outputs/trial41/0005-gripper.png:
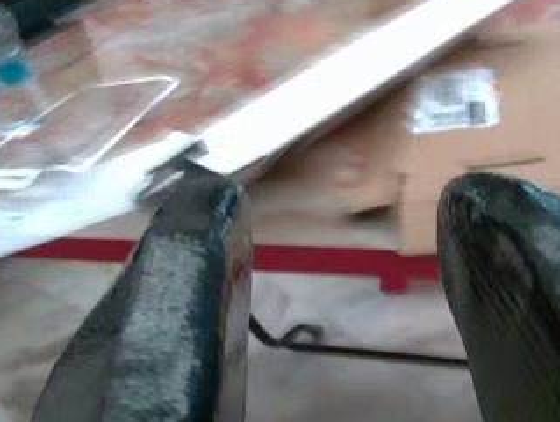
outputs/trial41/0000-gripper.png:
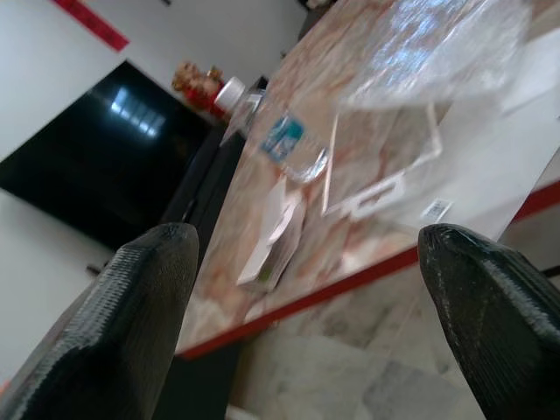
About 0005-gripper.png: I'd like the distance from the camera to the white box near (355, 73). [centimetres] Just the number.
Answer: 45.1
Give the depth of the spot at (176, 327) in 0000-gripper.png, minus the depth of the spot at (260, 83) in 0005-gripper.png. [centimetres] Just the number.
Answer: -48.6
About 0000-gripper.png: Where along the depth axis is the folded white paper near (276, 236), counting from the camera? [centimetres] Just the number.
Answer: 33.9
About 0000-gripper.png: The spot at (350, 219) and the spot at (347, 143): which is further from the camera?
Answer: spot at (347, 143)
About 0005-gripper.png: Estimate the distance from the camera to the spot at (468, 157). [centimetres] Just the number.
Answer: 36.2
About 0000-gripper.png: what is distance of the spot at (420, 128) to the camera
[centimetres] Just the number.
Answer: 29.2
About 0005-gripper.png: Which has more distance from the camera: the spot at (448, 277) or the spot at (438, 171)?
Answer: spot at (438, 171)
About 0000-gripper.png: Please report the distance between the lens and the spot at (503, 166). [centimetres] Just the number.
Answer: 20.7
